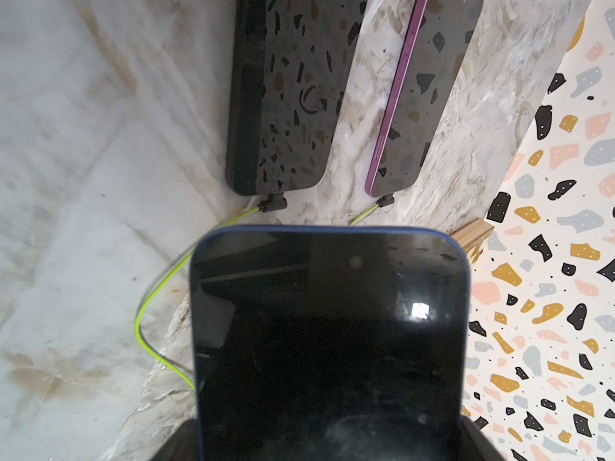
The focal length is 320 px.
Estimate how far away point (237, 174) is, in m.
0.181
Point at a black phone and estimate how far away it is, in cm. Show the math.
Pixel: (330, 313)
Edges: (195, 377), (462, 377)
Span in the image = 462 - 195 = 267 px
True span: about 6.3 cm
Distance from the camera = focal length * true span / span in the image = 320 * 6.3 / 267 = 7.6 cm
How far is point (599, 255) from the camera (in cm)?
50.9
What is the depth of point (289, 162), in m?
0.200
